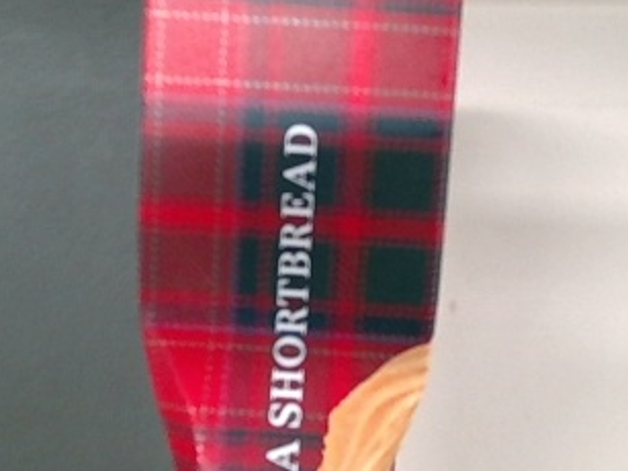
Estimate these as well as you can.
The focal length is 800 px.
> Give me the range from the camera to the surface at (348,156).
100 mm
> Give me the range from the camera to the surface at (285,386).
101 mm
> Give me the range from the camera to the red cookie box at pixel (291,330).
100 mm
> Give me the range from the camera to the surface at (291,138).
100 mm
> Give me the range from the camera to the surface at (367,451).
102 mm
> Give me the range from the camera to the surface at (491,127).
319 mm
> Roughly how far is the surface at (291,138) from the red cookie box at pixel (291,330) in the actual scene?
24 mm
> How far back from the lens is the surface at (322,244)?
100 mm
